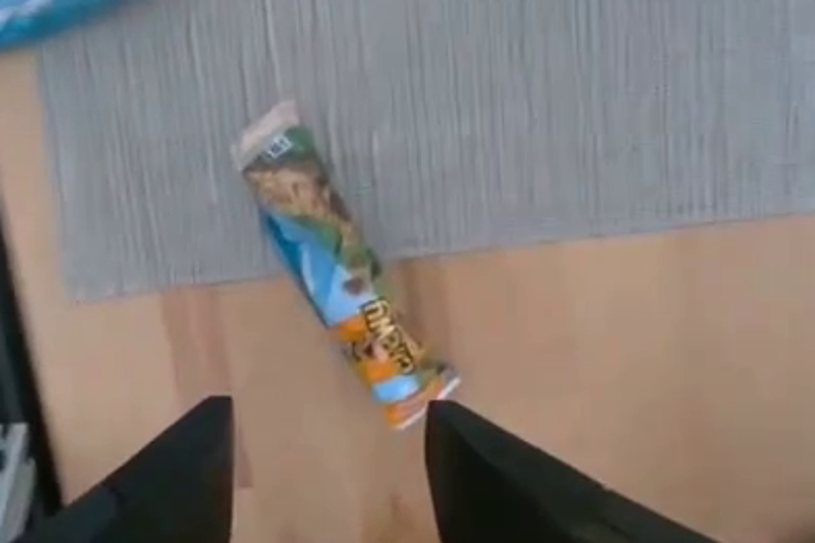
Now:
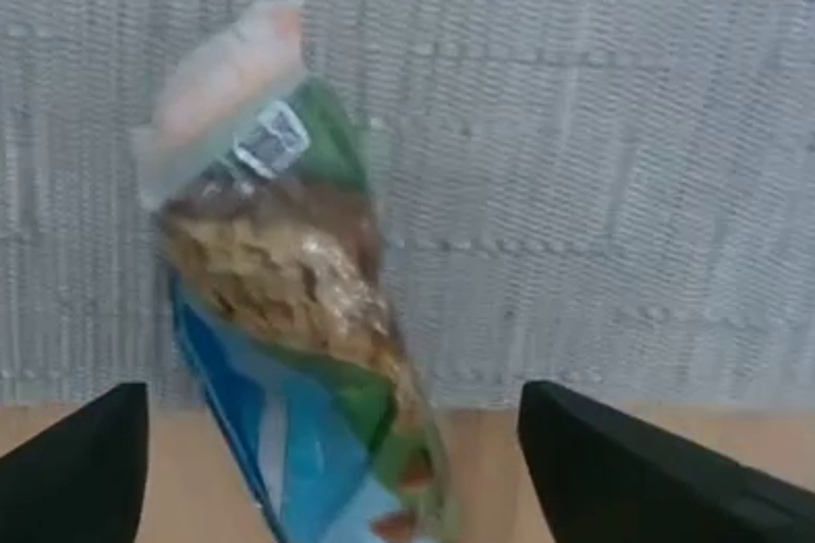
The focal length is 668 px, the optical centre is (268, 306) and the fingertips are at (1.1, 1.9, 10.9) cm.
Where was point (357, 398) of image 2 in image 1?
[326, 234]
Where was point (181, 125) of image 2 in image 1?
[247, 146]
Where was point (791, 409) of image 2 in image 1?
[568, 236]
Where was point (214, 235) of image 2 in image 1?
[259, 176]
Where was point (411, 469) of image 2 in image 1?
[355, 261]
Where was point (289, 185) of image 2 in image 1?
[283, 158]
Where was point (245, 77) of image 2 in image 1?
[268, 129]
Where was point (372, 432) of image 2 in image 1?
[335, 247]
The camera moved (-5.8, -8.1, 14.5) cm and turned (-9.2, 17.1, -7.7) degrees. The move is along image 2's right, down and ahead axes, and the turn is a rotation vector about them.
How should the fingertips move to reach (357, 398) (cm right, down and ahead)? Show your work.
Match in image 1: (326, 234)
Lens distortion: small
Without the rotation = (326, 234) rotated by (9.2, -17.1, 7.7) degrees = (140, 115)
Disparity in y = 115 - 398 = -283 px
Pixels from centre = 115 - 306 = -191 px
Depth = (focal length * move down - pixels from centre * move ahead) / disparity = (668 * (-8.1) - (-191) * 14.5) / (-283) = (-5410.8 - (-2769.5)) / (-283) = -2641.3 / (-283) = 9.3 cm
Right of the camera = (x - centre x) * depth / focal length = (357 - 268) * 9.3 / 668 = 1.2 cm
Down from the camera = (y - centre y) * depth / focal length = (398 - 306) * 9.3 / 668 = 1.3 cm
From the fingertips = (right, down, depth) - fingertips = (1.2, 1.3, 9.3) - (1.1, 1.9, 10.9) = (0.1, -0.6, -1.6) cm
Is that point where the fingertips would close? maybe
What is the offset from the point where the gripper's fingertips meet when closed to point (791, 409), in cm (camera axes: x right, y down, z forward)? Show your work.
Match in image 1: (568, 236)
Lens distortion: small
Without the rotation = (568, 236) rotated by (9.2, -17.1, 7.7) degrees = (369, 161)
Disparity in x = 369 - 791 = -422 px
Pixels from centre = 369 - 268 = 101 px
Depth = (focal length * move right - pixels from centre * move ahead) / disparity = (668 * (-5.8) - 101 * 14.5) / (-422) = (-3874.4 - 1464.5) / (-422) = -5338.9 / (-422) = 12.7 cm
Right of the camera = (x - centre x) * depth / focal length = (791 - 268) * 12.7 / 668 = 9.9 cm
Down from the camera = (y - centre y) * depth / focal length = (409 - 306) * 12.7 / 668 = 2.0 cm
From the fingertips = (right, down, depth) - fingertips = (9.9, 2.0, 12.7) - (1.1, 1.9, 10.9) = (8.8, 0.1, 1.8) cm
Is that point where the fingertips would close? no
